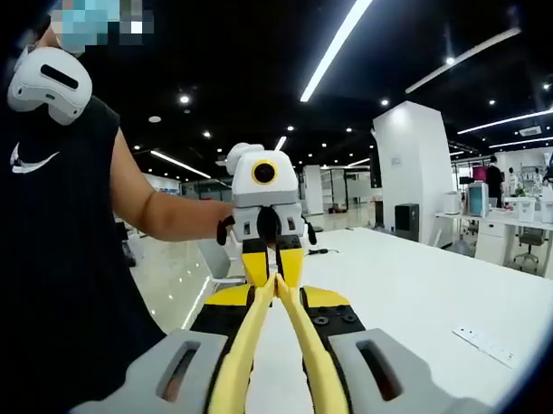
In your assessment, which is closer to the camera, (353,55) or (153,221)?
(153,221)

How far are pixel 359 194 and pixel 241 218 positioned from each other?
17.839 feet

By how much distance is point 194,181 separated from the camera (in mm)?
5798

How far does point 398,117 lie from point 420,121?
0.402 metres

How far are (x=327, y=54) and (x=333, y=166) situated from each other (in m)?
4.039

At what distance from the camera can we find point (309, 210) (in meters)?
5.511

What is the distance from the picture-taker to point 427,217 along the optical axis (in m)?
2.226

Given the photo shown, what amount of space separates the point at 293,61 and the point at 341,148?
3.419 m

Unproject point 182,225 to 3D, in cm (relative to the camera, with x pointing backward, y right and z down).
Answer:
(-32.5, -17.5, 3.5)

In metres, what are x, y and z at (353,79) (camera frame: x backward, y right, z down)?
(-2.190, 1.129, -1.886)

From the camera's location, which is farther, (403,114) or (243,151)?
(403,114)

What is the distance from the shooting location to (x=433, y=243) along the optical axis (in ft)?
7.324

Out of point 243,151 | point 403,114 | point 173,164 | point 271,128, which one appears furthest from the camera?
point 173,164

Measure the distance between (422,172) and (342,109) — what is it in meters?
1.868

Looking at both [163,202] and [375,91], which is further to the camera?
[375,91]

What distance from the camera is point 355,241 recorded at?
56.15 inches

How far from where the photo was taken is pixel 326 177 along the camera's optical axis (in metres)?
5.442

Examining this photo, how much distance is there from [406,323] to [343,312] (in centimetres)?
59.3

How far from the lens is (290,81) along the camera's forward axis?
240.2 cm

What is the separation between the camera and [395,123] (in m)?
2.600

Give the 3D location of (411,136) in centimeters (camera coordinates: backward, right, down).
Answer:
(-230.7, 211.3, -109.5)

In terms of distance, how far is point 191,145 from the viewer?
14.524 ft

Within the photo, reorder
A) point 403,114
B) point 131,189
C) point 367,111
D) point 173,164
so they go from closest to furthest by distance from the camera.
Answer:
point 131,189 → point 403,114 → point 367,111 → point 173,164
